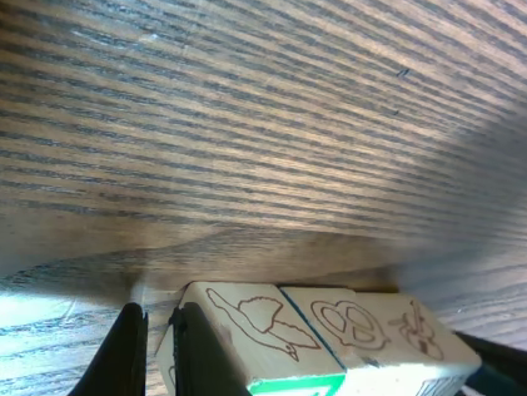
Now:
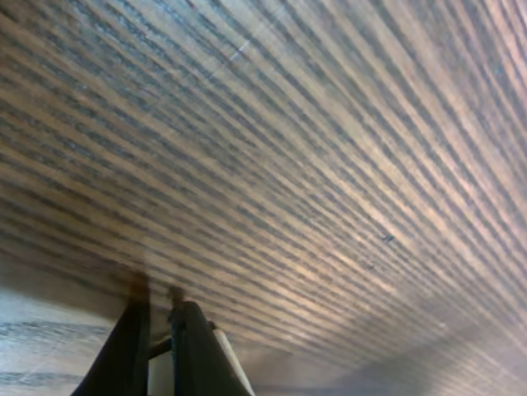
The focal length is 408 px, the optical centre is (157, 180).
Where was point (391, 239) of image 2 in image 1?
[407, 73]
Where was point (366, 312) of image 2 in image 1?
[411, 167]
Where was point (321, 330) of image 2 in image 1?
[364, 199]
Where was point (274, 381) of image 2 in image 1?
[335, 268]
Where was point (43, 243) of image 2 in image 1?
[17, 178]
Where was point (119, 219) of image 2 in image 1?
[83, 132]
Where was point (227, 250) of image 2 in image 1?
[215, 135]
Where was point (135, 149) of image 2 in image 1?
[64, 50]
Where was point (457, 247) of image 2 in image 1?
[498, 60]
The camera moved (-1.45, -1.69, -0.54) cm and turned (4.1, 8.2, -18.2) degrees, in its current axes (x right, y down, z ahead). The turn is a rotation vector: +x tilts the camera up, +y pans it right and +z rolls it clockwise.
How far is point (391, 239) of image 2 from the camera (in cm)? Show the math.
Same point in image 1: (407, 73)
Lens distortion: small
With the camera's turn undone = (407, 73) rotated by (-4.1, -8.2, 18.2) degrees = (346, 177)
Parallax in y = 177 - 239 = -62 px
Pixels from centre = 177 - 180 = -3 px
Depth = (focal length · move down - pixels from centre · move ahead) / parallax = (408 · (-1.69) - (-3) · (-0.54)) / (-62) = (-689.52 - 1.62) / (-62) = -691.14 / (-62) = 11.1 cm
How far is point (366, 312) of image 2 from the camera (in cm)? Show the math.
Same point in image 1: (411, 167)
Lens distortion: small
With the camera's turn undone = (411, 167) rotated by (-4.1, -8.2, 18.2) degrees = (326, 262)
Parallax in y = 262 - 312 = -50 px
Pixels from centre = 262 - 180 = 82 px
Depth = (focal length · move down - pixels from centre · move ahead) / parallax = (408 · (-1.69) - 82 · (-0.54)) / (-50) = (-689.52 - (-44.28)) / (-50) = -645.24 / (-50) = 12.9 cm
